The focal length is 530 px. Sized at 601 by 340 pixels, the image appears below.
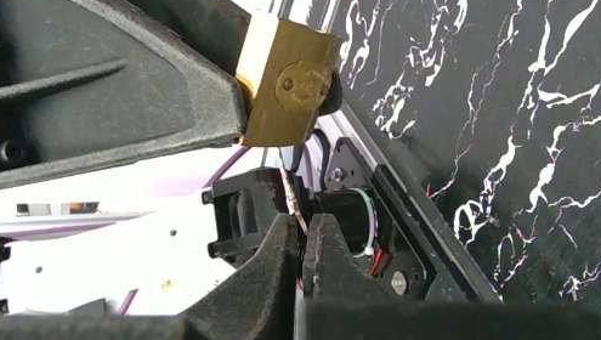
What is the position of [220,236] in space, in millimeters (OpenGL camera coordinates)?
(-63, -53, -428)

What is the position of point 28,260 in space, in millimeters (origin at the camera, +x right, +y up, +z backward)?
(-226, -75, -453)

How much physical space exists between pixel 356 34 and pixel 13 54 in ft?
1.370

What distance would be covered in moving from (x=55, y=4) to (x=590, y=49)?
25.9 centimetres

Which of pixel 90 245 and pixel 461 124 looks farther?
pixel 90 245

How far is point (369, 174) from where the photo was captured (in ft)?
1.660

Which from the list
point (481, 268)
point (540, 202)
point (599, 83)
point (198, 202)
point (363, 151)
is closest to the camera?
point (599, 83)

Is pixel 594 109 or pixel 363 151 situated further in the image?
pixel 363 151

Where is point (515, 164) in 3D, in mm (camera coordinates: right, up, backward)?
(137, 4, -327)

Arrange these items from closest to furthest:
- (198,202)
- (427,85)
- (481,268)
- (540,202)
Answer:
(540,202) → (481,268) → (427,85) → (198,202)

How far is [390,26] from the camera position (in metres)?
0.468

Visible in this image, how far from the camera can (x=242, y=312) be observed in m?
0.078

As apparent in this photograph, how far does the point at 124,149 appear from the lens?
0.134 m

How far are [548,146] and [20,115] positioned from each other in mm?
271

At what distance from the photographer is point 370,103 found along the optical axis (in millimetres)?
503

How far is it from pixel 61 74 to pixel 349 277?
0.305 ft

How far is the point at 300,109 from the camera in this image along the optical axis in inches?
5.25

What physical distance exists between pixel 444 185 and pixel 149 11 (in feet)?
0.900

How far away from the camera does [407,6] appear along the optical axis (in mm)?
439

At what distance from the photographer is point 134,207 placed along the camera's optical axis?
740mm

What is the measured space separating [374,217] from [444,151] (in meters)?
0.106

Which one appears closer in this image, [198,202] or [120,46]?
[120,46]

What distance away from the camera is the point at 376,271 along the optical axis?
479 mm
